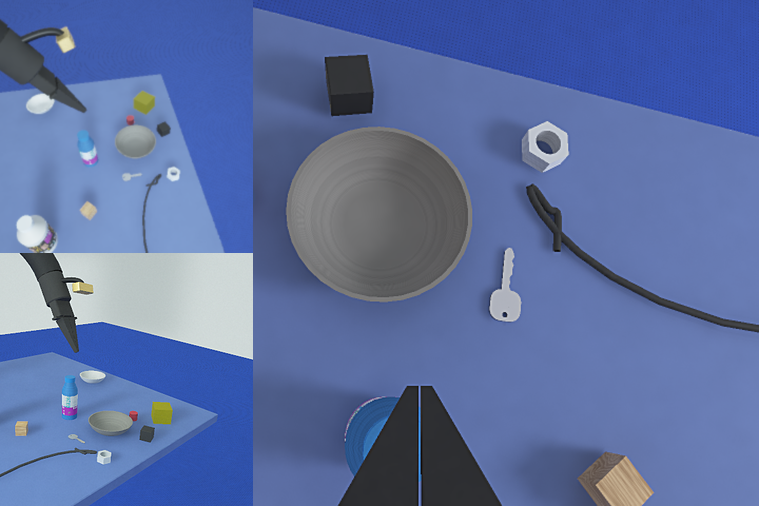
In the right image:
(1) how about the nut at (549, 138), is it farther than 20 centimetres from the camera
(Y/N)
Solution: Y
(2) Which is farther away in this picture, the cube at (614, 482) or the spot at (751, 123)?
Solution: The spot at (751, 123)
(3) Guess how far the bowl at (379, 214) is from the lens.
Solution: 37.2 centimetres
